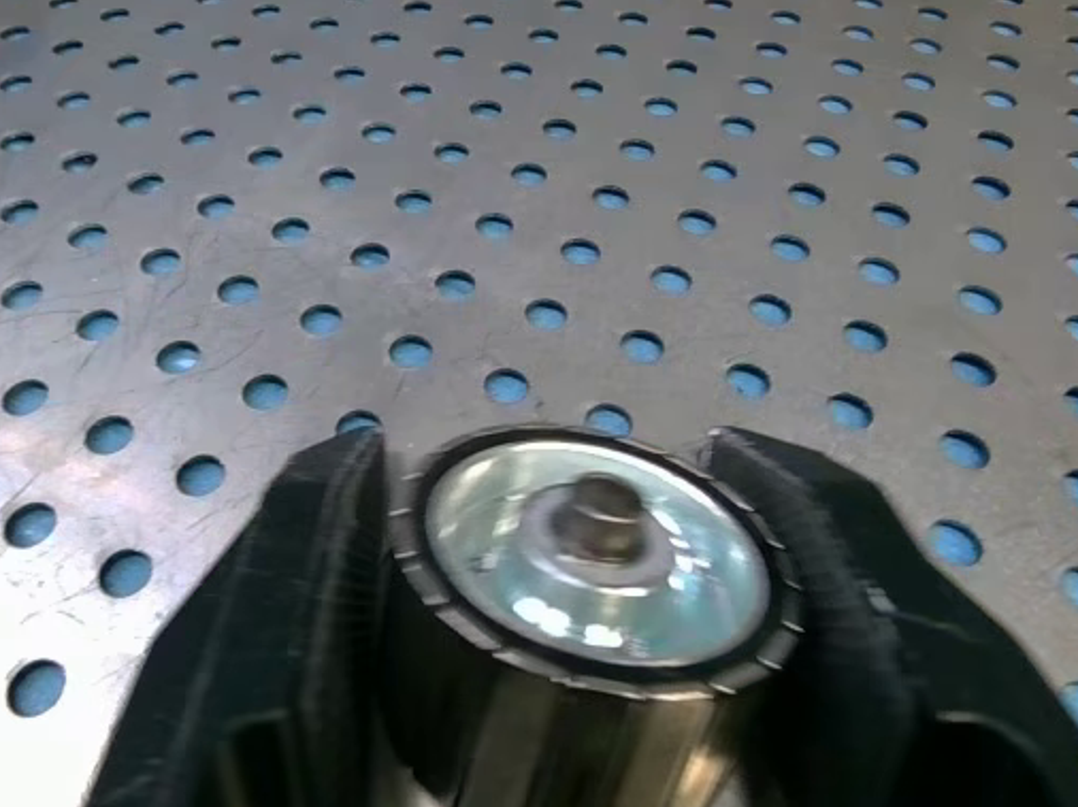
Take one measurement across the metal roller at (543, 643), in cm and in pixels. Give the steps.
True span ≈ 3.5 cm
Opposite edges: (385, 630), (784, 663)
Span in the image = √((784 − 385)² + (663 − 630)²) = 400 px
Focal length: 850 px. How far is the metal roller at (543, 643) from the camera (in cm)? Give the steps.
Depth = focal length × true span ÷ span in the image = 850 × 3.5 ÷ 400 = 7.4 cm
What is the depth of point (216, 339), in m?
0.134
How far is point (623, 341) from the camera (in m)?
0.134
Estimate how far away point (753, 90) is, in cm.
18.3
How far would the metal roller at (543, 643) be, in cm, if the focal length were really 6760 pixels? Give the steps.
Depth = focal length × true span ÷ span in the image = 6760 × 3.5 ÷ 400 = 59.1 cm
